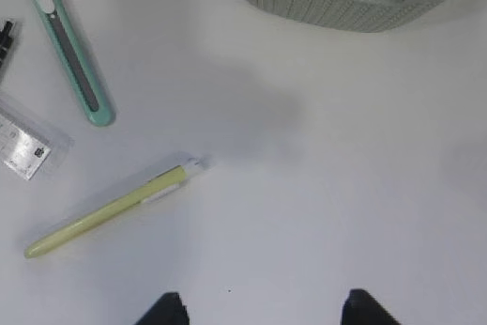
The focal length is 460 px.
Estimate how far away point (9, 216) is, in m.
0.310
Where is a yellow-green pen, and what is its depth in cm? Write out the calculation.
Pixel: (166, 182)
Endpoints: (26, 257), (204, 162)
Apparent span = sqrt((204 - 26)^2 + (257 - 162)^2) = 202 px
Actual span: about 12.9 cm
Depth = focal length * actual span / apparent span = 460 * 12.9 / 202 = 29.4 cm
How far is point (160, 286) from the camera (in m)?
0.319
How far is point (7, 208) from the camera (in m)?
0.310
